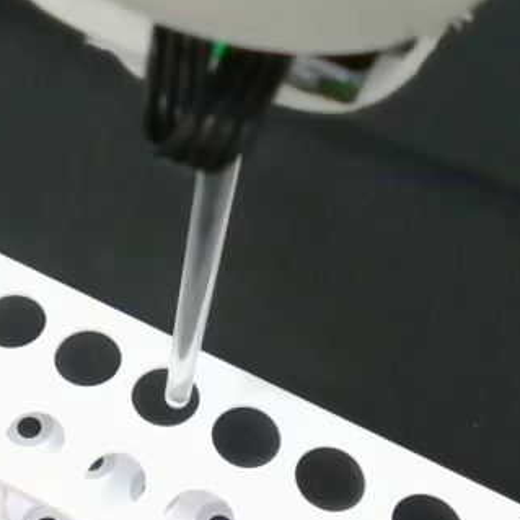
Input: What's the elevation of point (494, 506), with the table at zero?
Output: 3.5 inches
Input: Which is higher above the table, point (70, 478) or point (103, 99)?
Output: Point (70, 478)
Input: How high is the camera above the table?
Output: 14.8 inches
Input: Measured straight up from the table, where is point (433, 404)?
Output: 0.0 inches
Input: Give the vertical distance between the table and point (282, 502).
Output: 3.5 inches
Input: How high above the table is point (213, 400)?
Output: 3.5 inches
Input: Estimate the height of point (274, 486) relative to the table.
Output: 3.5 inches
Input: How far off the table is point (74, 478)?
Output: 3.4 inches
